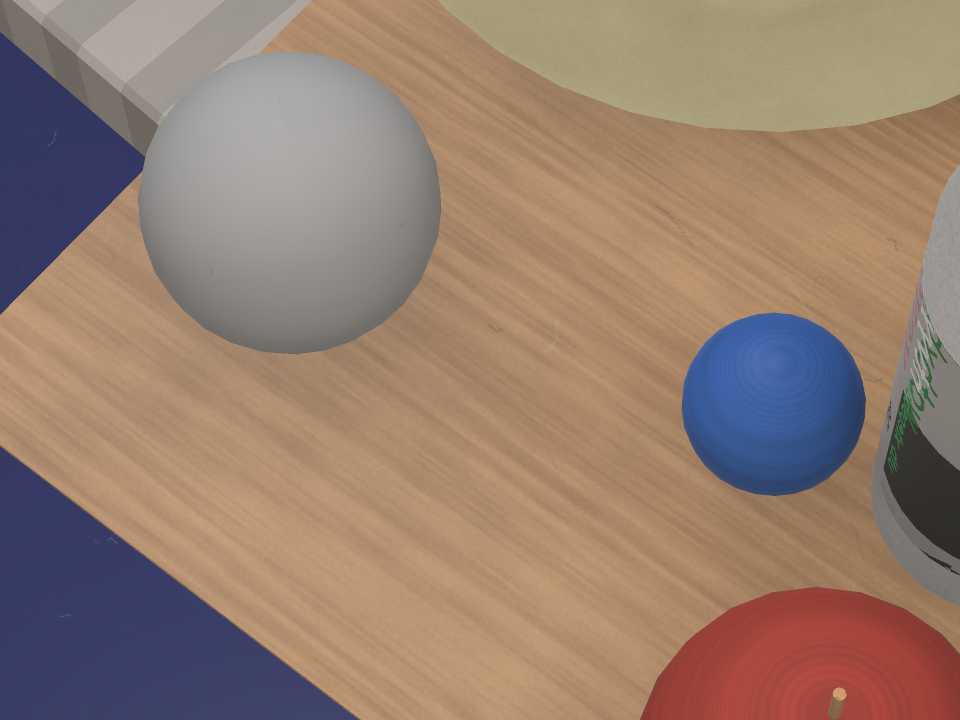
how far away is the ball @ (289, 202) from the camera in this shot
It's about 582 millimetres away.
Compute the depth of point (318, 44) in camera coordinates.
Roughly 676 millimetres from the viewpoint.
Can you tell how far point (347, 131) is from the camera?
Around 589 millimetres.
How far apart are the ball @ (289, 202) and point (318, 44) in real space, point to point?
Roughly 103 millimetres in a straight line.
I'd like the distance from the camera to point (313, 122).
587 millimetres.
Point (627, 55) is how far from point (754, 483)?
Best guess: 118 millimetres.
